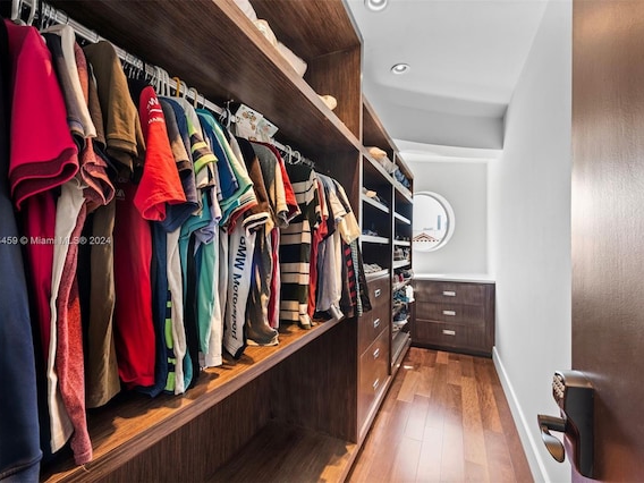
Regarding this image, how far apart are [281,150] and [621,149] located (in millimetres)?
1176

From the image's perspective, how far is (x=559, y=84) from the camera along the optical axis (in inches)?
49.1

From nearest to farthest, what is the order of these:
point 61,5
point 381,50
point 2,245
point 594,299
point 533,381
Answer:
point 2,245 → point 594,299 → point 61,5 → point 533,381 → point 381,50

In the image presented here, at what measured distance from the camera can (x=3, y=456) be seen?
0.37m

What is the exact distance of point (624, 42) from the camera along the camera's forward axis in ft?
1.33

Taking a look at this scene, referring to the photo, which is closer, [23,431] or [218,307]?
[23,431]

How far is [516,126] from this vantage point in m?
2.06

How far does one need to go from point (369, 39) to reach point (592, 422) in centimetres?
202

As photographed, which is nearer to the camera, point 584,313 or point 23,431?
point 23,431

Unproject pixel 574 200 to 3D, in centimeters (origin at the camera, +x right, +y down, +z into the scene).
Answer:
(48, -8, 55)

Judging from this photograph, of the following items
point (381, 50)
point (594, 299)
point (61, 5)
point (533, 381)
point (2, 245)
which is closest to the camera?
point (2, 245)

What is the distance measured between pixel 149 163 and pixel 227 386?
0.53 m

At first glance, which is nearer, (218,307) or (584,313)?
(584,313)

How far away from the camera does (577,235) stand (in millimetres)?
519

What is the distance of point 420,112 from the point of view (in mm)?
2593

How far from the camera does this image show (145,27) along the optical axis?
698 millimetres

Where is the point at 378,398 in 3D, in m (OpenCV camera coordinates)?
(0.39, 1.10, 2.04)

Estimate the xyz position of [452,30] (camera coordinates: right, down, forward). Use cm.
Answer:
(75, -120, 166)

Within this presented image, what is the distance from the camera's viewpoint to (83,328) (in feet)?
1.76

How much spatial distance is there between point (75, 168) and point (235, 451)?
4.99 ft

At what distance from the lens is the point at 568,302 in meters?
1.13

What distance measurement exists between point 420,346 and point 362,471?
6.81 ft

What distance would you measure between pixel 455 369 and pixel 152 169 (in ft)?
10.2
